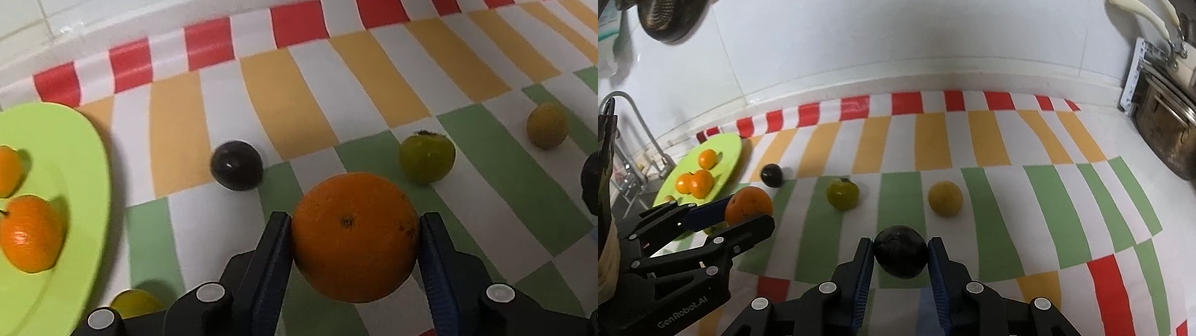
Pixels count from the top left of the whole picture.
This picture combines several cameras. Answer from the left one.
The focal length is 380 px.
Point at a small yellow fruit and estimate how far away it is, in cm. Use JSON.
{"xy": [137, 303], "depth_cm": 12.5}
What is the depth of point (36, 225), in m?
0.131
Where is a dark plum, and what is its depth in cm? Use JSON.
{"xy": [236, 163], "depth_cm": 18.3}
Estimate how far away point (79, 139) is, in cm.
19.0
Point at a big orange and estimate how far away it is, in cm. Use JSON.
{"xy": [356, 244], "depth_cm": 10.3}
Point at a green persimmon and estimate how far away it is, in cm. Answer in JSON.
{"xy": [425, 159], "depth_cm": 19.1}
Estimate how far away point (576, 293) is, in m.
0.154
